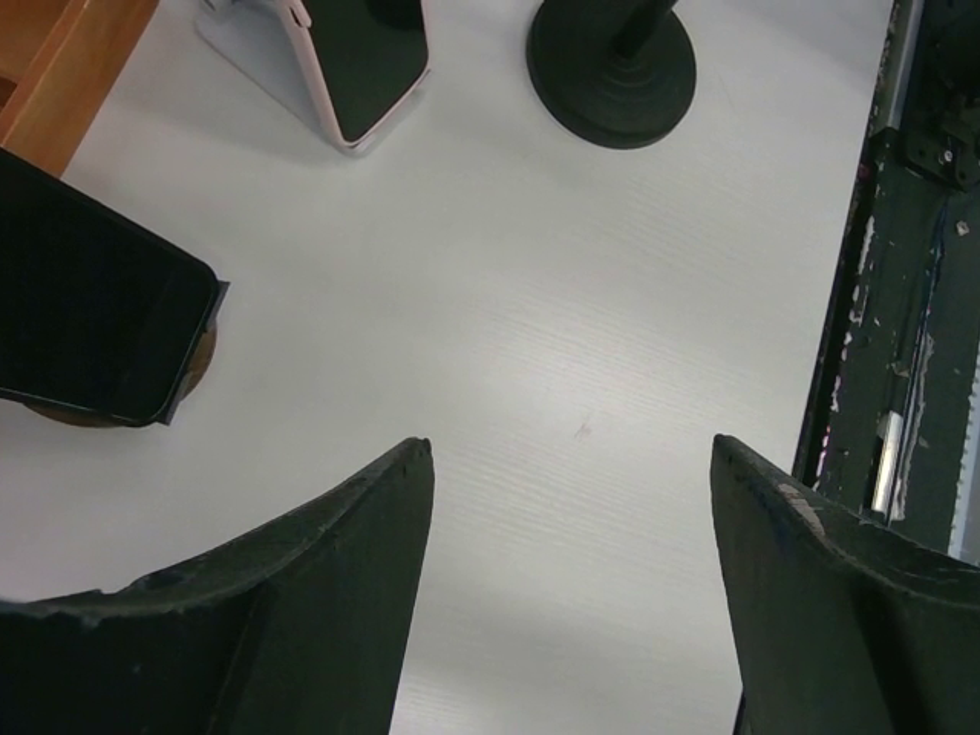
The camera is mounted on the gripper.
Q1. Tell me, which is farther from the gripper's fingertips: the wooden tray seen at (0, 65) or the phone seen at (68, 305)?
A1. the wooden tray

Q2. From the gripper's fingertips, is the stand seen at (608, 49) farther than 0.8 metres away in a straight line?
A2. nope

